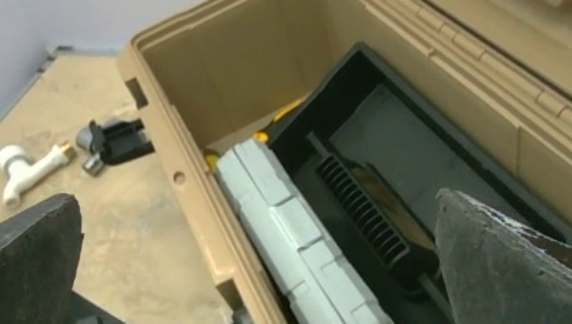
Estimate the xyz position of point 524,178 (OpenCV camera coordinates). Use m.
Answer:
(0.169, 0.011, 0.434)

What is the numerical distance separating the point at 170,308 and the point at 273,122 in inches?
9.37

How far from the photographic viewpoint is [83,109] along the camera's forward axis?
84.0 centimetres

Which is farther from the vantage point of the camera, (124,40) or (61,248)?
(124,40)

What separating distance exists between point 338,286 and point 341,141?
238mm

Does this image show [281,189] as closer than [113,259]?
Yes

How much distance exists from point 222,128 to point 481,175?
0.32 meters

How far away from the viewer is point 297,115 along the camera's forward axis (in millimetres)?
581

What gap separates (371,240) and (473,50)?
0.16m

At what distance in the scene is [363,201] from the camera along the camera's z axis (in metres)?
0.49

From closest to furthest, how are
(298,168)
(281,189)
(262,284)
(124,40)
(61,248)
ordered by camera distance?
1. (61,248)
2. (262,284)
3. (281,189)
4. (298,168)
5. (124,40)

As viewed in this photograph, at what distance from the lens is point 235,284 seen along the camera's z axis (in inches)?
14.82

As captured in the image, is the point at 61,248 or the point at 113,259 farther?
the point at 113,259

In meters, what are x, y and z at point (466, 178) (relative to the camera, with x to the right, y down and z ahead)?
(0.146, 0.013, 0.493)

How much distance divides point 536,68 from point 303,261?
20.3 cm

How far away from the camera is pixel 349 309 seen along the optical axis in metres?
0.37

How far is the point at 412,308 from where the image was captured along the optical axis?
1.527 ft

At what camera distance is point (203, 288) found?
585mm

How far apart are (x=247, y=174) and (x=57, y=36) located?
67.6 cm

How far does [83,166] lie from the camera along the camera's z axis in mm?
729

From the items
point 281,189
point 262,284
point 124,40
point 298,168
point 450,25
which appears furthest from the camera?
point 124,40

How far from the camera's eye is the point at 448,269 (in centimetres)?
13.9

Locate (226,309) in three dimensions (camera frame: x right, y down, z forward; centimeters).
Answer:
(-5.6, 13.7, 56.3)
